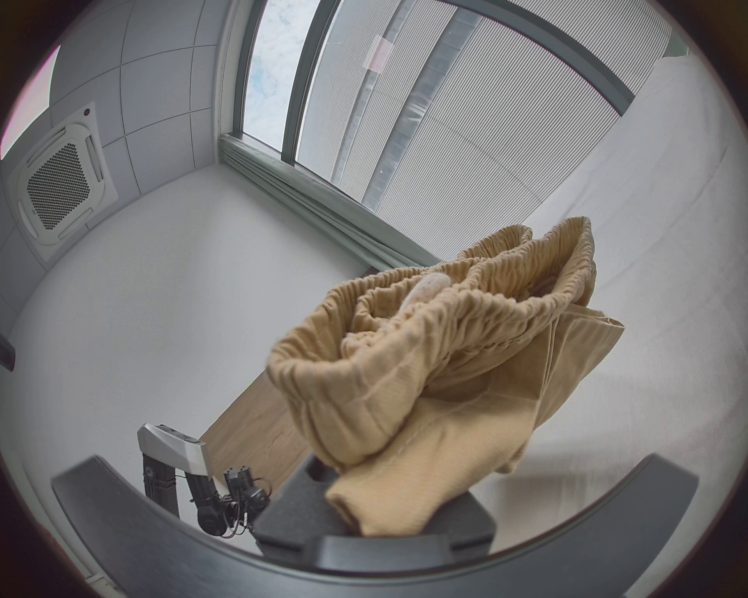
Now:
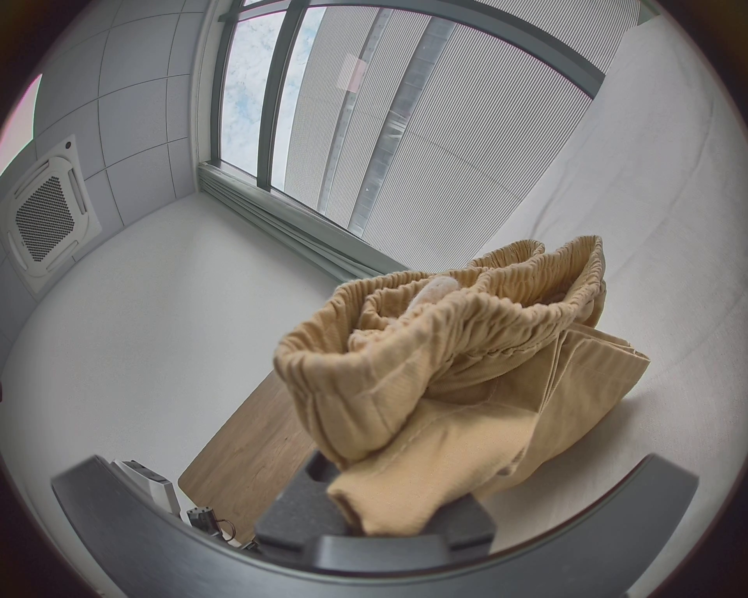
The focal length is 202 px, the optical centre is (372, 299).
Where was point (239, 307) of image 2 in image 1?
[261, 279]
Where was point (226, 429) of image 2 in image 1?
[246, 396]
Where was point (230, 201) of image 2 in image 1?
[252, 174]
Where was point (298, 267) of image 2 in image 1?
[319, 243]
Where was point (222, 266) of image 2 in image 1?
[244, 237]
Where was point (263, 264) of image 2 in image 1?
[285, 238]
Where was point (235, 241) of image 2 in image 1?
[257, 214]
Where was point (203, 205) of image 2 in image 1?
[223, 177]
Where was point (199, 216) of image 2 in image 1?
[219, 187]
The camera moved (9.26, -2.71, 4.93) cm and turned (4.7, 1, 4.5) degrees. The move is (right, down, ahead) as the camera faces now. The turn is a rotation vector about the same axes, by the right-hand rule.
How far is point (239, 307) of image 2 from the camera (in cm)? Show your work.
Same point in image 1: (261, 279)
Lens distortion: too large to triangulate
Depth by eye ~ 104.6 cm
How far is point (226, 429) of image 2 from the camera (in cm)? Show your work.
Same point in image 1: (246, 396)
Lens distortion: too large to triangulate
Depth by eye ~ 66.5 cm
